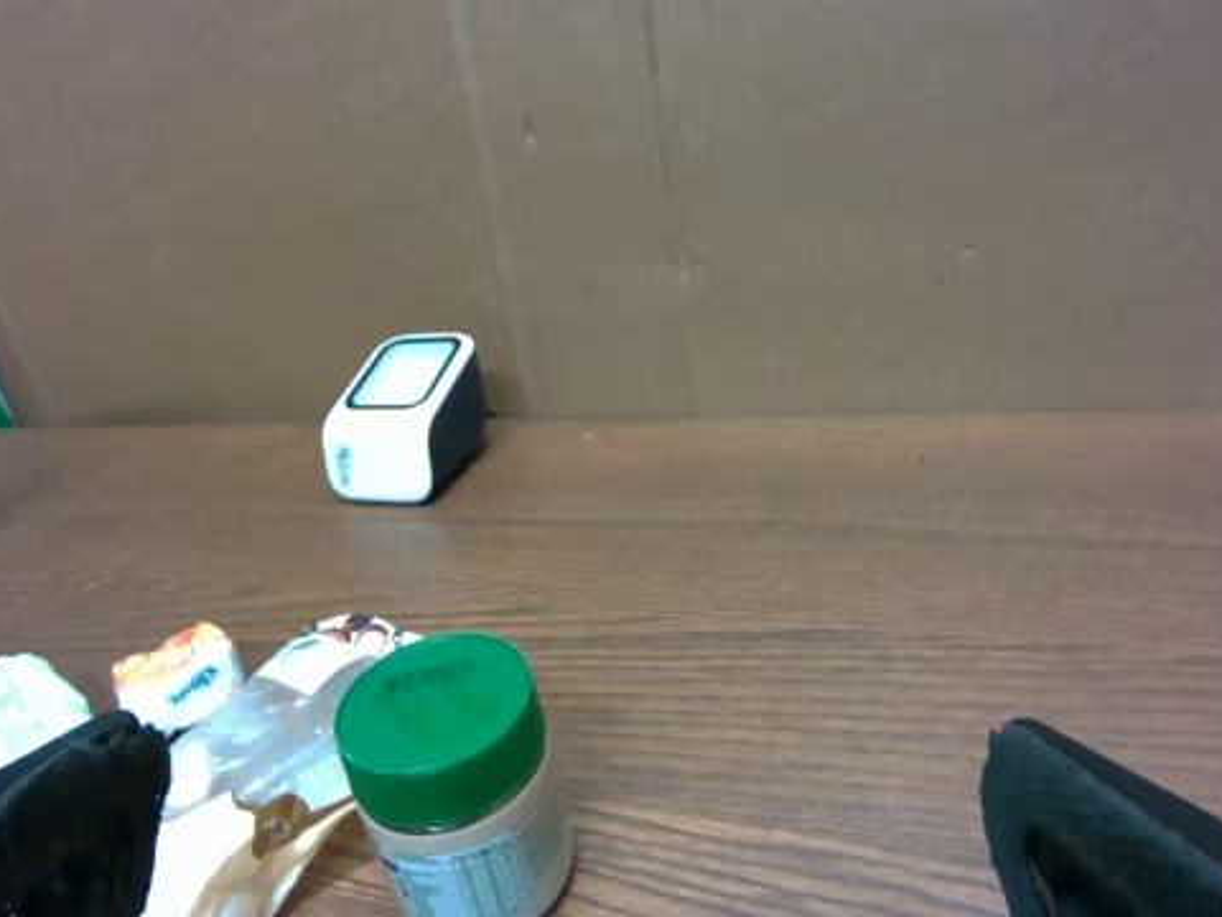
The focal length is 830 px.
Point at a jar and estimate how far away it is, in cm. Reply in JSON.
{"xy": [441, 727], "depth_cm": 25.5}
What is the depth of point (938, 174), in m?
0.523
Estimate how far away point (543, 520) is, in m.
0.536
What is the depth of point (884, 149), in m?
0.528
